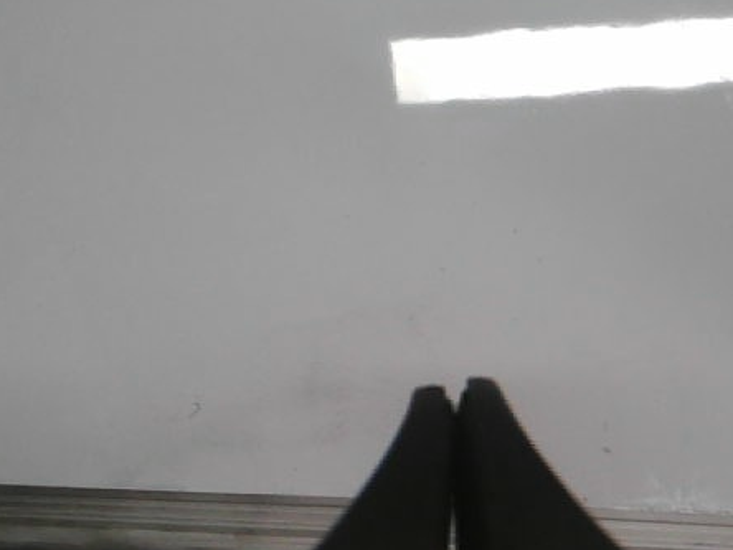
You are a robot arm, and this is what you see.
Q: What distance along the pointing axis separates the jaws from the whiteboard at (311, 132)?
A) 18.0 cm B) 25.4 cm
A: A
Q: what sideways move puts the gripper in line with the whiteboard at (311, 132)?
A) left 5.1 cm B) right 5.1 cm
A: A
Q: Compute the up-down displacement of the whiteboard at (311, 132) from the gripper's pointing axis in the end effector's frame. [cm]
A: Up 0.1 cm.
